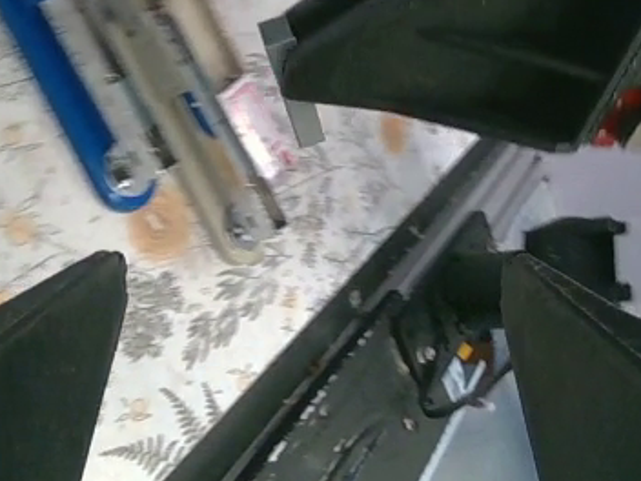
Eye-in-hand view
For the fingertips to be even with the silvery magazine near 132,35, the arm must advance 19 cm.
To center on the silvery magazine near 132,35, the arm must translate left.
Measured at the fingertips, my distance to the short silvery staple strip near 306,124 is 5 cm.
